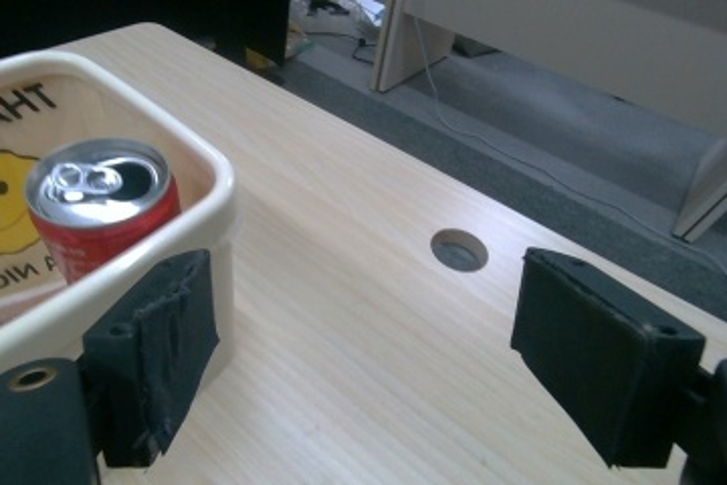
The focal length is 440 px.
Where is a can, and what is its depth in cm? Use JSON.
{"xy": [99, 186], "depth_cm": 17.2}
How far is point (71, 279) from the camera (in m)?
0.181
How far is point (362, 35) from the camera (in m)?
2.139
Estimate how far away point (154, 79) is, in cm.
51.9
